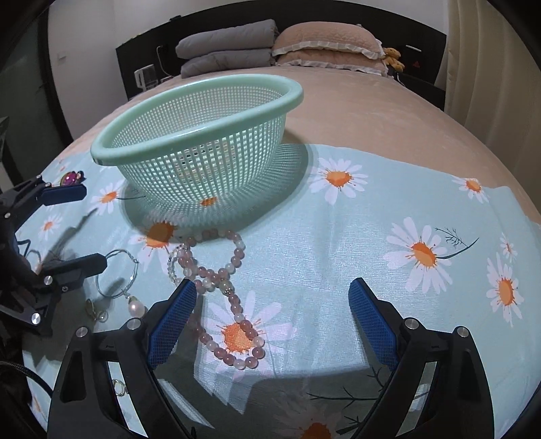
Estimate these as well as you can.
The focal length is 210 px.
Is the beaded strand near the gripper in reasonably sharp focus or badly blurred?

Reasonably sharp focus

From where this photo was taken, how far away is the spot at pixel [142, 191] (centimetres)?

15.0 cm

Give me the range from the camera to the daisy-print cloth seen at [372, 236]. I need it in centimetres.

13.1 cm

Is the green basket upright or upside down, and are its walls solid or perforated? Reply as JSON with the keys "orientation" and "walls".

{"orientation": "upright", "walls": "perforated"}

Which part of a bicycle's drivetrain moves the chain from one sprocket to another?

The derailleur

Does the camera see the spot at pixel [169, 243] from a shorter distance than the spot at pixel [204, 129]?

no

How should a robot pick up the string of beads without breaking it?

Grip gently and lift slowly, without tugging

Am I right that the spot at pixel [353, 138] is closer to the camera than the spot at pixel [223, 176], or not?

no

